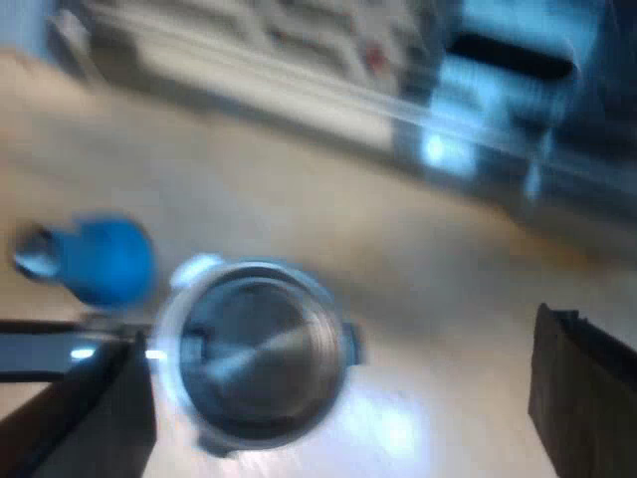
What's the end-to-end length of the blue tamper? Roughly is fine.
7 centimetres
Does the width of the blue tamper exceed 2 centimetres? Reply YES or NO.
YES
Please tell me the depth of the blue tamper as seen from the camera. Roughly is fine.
31 centimetres
